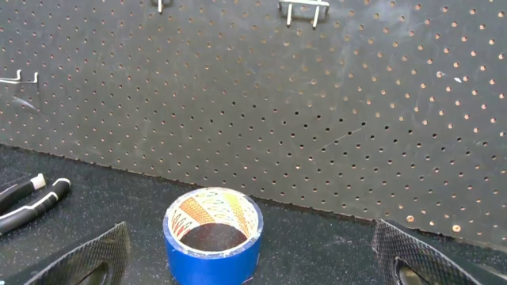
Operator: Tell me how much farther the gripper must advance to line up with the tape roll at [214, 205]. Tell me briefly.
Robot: 14.1 cm more.
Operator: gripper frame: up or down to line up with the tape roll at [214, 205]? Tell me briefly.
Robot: Move down.
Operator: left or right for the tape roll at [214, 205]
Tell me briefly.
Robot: Left, I think.
